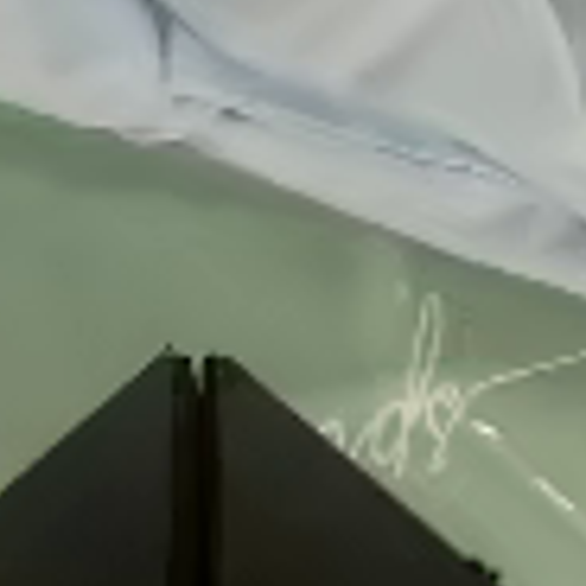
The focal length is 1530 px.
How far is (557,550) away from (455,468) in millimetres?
43

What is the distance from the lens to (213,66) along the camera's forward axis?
354 millimetres

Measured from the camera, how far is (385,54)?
0.373m

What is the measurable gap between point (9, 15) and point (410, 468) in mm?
153

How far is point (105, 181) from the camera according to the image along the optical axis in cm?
34.2

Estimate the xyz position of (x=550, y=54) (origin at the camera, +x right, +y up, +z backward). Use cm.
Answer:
(6.7, 6.2, -39.9)

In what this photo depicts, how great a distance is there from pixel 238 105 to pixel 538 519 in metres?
0.142

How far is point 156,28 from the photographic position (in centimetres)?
34.5

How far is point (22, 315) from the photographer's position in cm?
33.4

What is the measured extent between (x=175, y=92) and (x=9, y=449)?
0.089 metres

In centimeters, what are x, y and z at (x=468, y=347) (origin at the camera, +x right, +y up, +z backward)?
(4.5, -1.4, -39.9)

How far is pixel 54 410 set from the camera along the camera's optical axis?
0.339m

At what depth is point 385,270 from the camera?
1.258ft

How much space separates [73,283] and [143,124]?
40mm

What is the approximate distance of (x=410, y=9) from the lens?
1.229 ft

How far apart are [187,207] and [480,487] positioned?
11.4cm

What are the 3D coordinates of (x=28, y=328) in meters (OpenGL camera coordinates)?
(-0.058, -0.008, -0.335)

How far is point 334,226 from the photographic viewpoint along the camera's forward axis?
0.375 m
